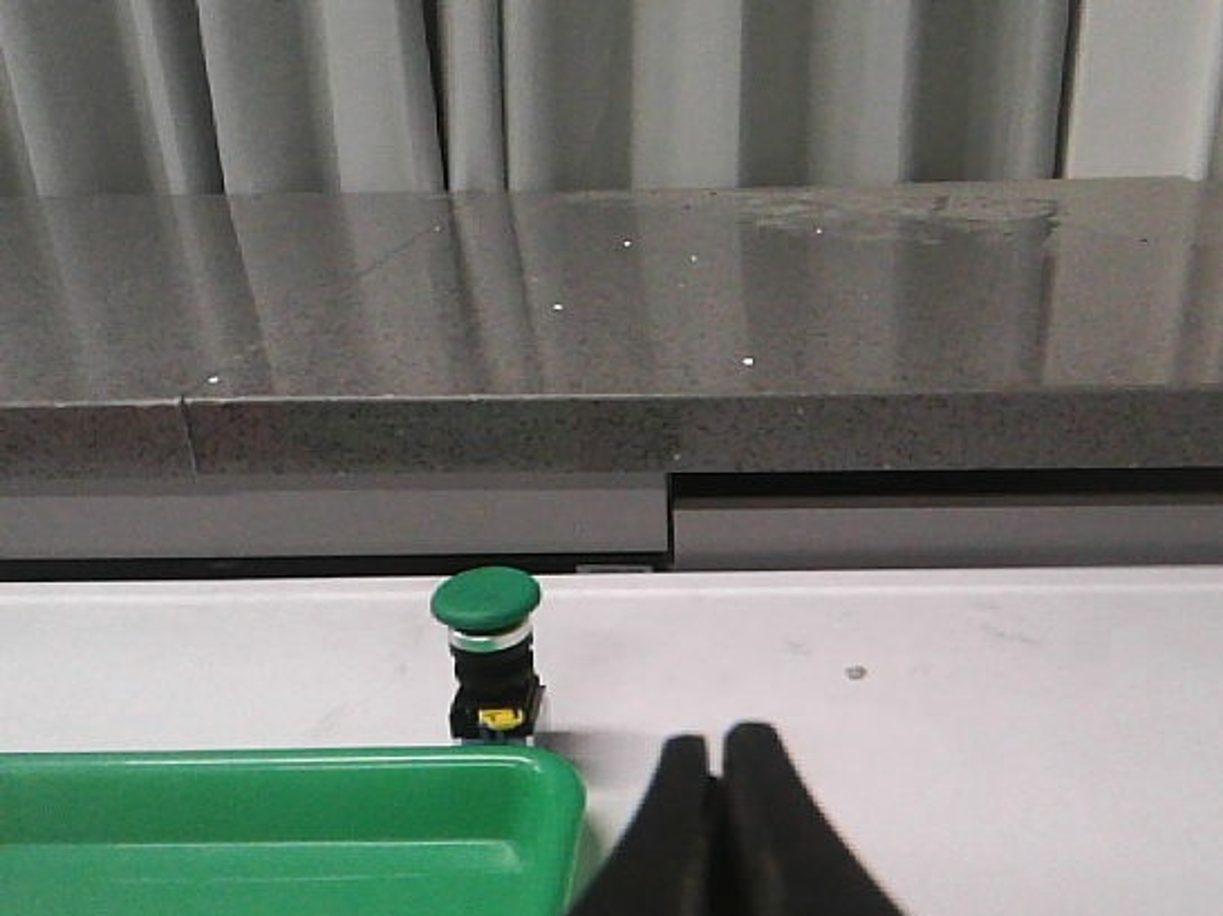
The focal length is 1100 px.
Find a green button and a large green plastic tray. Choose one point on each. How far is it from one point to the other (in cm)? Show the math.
Green button: at (484, 599), depth ≈ 38.8 cm
Large green plastic tray: at (247, 908), depth ≈ 36.2 cm
Difference in the image plane ≈ 12.1 cm
Depth difference = 38.8 - 36.2 = 2.6 cm
Total distance = sqrt(difference in the image plane^2 + depth difference^2) = sqrt(12.1^2 + 2.6^2) = 12.4 cm
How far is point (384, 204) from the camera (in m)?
1.039
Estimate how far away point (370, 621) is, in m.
0.531
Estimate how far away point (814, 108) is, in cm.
113.6
